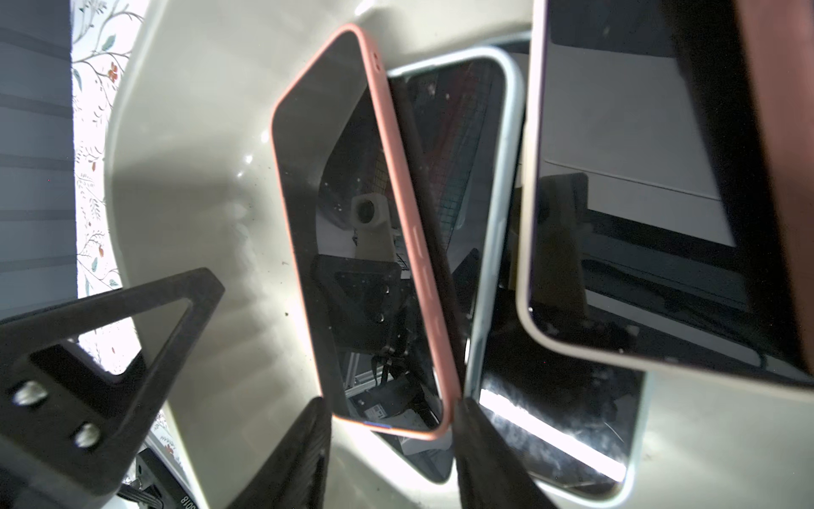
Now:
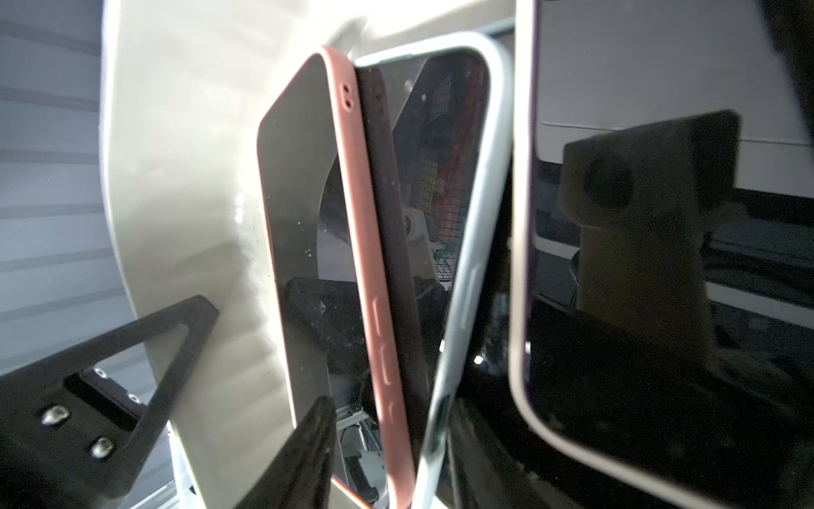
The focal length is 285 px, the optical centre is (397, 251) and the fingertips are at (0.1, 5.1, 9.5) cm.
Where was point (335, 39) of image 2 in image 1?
[365, 19]
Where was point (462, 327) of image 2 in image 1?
[493, 272]
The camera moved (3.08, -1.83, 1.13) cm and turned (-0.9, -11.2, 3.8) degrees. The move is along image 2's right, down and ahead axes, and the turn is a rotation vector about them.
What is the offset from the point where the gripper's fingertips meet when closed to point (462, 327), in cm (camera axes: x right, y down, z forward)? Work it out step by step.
In image 1: (493, 272)
Lens distortion: small
Without the rotation = (493, 272) rotated by (0.9, 11.2, -3.8) degrees = (561, 260)
Shift in x = 561 − 462 = 99 px
Pixels from centre = 561 − 397 = 164 px
Depth = (focal length × move right − pixels from centre × move ahead) / shift = (285 × 3.08 − 164 × 1.13) / 99 = (877.8 − 185.32) / 99 = 692.48 / 99 = 7.0 cm
Right of the camera ≈ 1.6 cm
Down from the camera ≈ 1.7 cm
From the fingertips = (right, down, depth) − fingertips = (1.6, 1.7, 7.0) − (0.1, 5.1, 9.5) = (1.5, -3.4, -2.5) cm
Between the fingers? no
